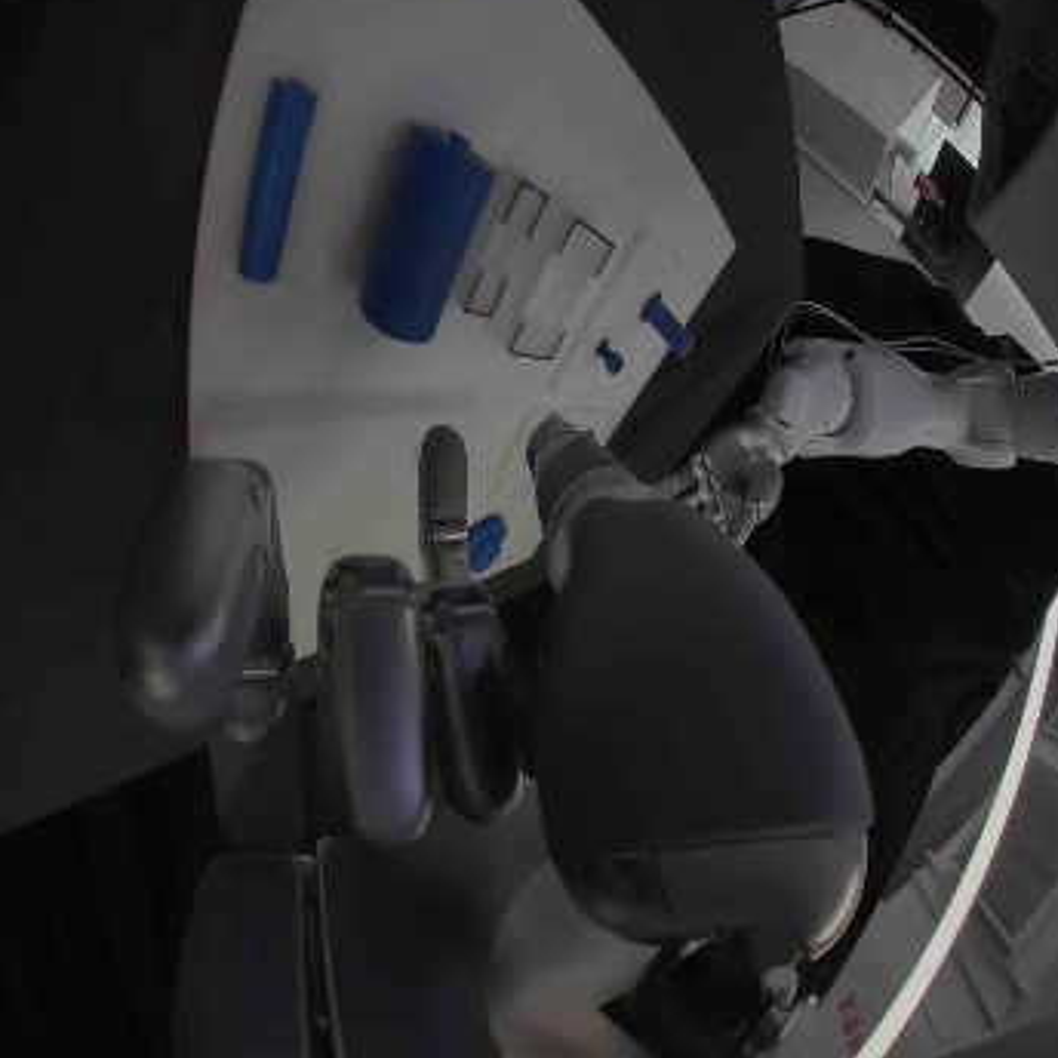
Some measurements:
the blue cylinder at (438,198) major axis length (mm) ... 61
